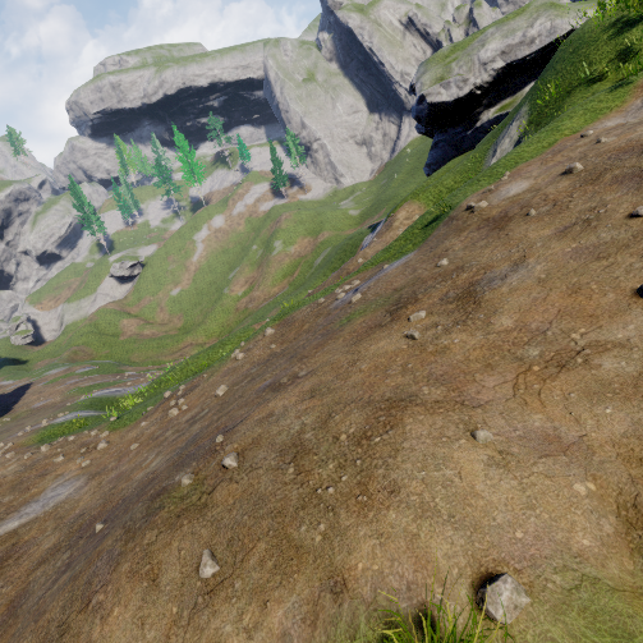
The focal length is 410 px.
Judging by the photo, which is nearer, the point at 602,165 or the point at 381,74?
the point at 602,165

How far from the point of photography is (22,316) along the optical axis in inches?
2792

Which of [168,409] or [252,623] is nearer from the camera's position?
[252,623]

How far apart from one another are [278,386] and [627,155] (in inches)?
310

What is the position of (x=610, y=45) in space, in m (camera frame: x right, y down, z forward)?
(10.46, -9.96, 15.85)

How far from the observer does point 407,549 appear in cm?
306

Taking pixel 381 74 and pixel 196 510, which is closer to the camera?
pixel 196 510

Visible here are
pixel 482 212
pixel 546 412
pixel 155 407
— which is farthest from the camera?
pixel 155 407

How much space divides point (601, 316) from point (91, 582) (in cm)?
660

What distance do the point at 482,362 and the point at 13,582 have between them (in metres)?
8.39

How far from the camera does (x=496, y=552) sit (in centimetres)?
302

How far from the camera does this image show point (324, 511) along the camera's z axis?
11.7 ft

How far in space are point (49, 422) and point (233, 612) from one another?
19.4 m

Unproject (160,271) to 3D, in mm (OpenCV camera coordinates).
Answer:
(-29785, -8945, 74970)

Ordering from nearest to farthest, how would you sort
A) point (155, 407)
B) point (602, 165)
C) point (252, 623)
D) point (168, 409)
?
point (252, 623) < point (602, 165) < point (168, 409) < point (155, 407)

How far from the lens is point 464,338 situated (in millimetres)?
5577

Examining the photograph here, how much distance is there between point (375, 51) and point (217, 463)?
89.5 meters

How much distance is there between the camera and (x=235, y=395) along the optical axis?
27.4 feet

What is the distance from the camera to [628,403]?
154 inches

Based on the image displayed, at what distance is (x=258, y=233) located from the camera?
2943 inches

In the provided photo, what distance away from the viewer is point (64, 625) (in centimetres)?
416

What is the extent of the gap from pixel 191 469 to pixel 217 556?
180 centimetres

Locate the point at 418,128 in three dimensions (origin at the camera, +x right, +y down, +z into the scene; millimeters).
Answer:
(7518, -14954, 33185)
